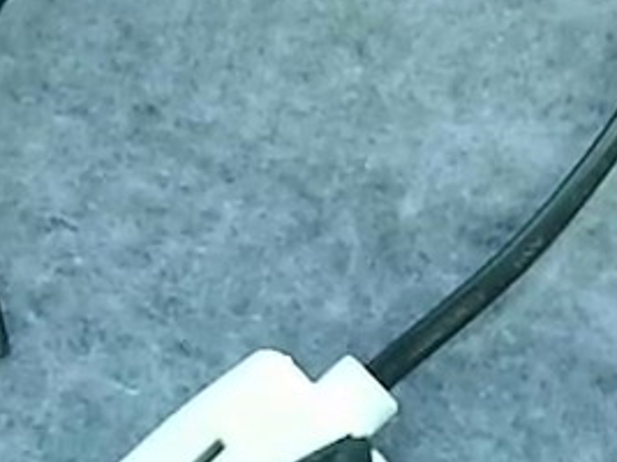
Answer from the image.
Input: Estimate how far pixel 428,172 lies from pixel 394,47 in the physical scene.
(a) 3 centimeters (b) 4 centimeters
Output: a
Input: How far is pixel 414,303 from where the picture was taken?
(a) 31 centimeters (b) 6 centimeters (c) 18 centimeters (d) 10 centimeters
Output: c
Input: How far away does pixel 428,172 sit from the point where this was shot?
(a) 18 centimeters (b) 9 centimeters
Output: a
